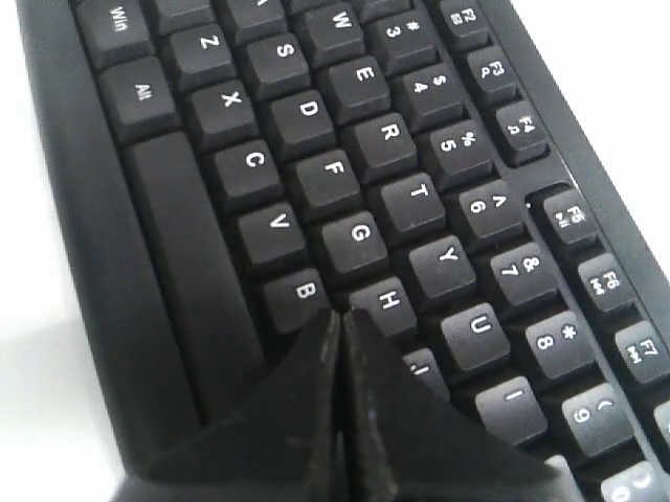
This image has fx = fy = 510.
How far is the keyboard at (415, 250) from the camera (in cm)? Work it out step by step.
Real size ≈ 15.4 cm
Opposite edges: (68, 250), (648, 250)
Apparent size = 648 - 68 = 580 px
Depth = focal length * real size / apparent size = 510 * 15.4 / 580 = 13.5 cm
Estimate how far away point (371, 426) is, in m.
0.068
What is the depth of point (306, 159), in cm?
13.8
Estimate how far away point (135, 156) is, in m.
0.136
